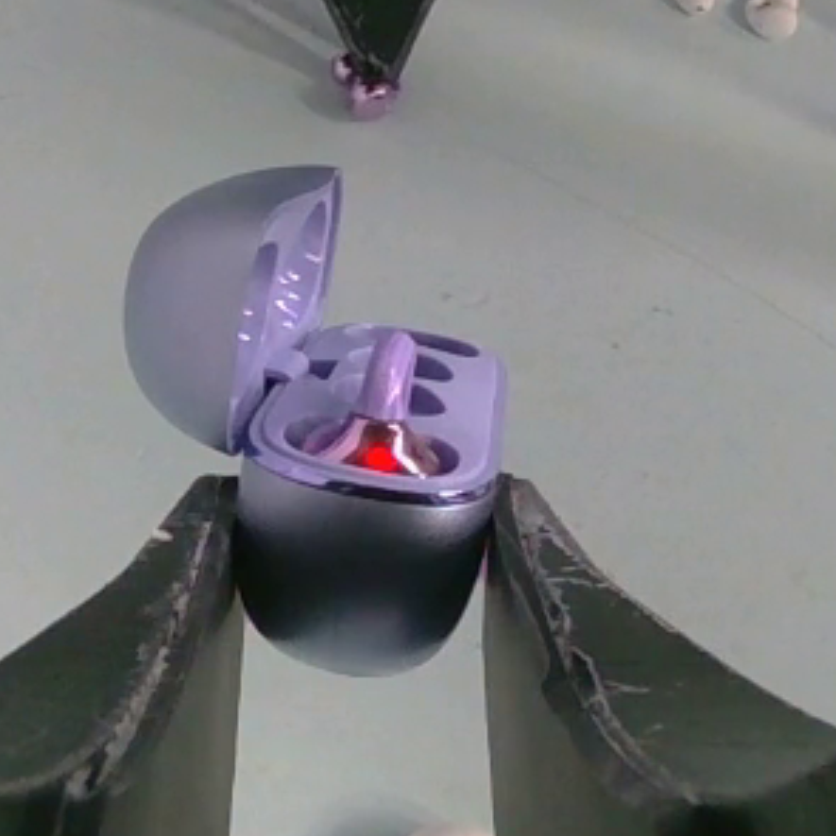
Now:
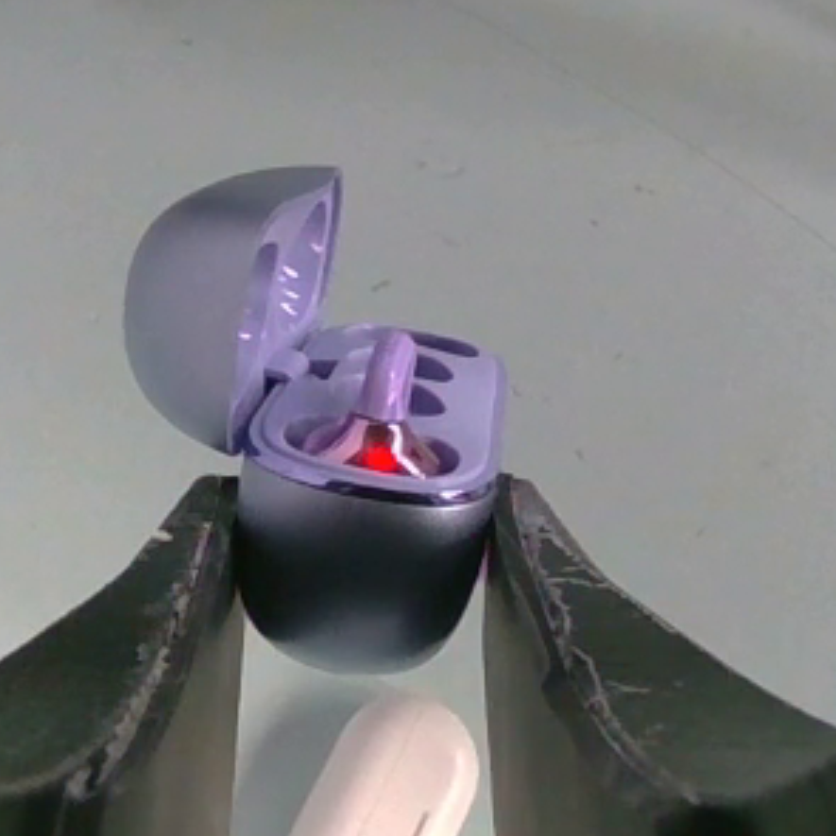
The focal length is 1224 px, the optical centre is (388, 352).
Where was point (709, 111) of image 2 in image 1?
[723, 230]
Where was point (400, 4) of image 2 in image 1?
[421, 140]
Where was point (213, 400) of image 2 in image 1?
moved
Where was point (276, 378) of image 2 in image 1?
moved
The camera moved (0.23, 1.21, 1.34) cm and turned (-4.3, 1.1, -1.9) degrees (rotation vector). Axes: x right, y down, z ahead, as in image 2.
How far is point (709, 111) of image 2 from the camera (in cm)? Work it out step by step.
Match in image 1: (723, 230)
Lens distortion: small
Corrected for the turn = (723, 230) rotated by (4.3, -1.1, 1.9) degrees = (706, 148)
Parallax in y = 148 − 111 = 37 px
Pixels from centre = 148 − 352 = -204 px
Depth = (focal length × move down − pixels from centre × move ahead) / parallax = (1224 × 1.21 − (-204) × 1.34) / 37 = (1481.04 − (-273.36)) / 37 = 1754.4 / 37 = 47.4 cm
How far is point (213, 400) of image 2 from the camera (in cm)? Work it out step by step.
Match in image 1: it moved, so can't triangulate
Estimated depth ≈ 12.3 cm
